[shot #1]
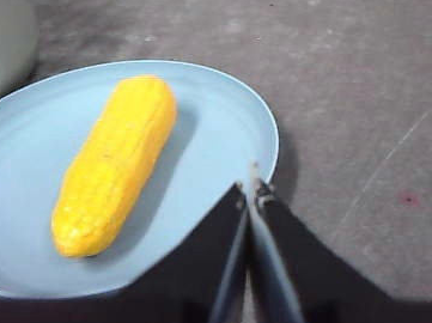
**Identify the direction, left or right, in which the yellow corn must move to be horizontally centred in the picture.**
right

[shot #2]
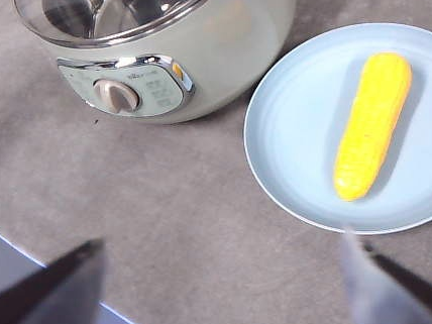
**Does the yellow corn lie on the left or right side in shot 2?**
right

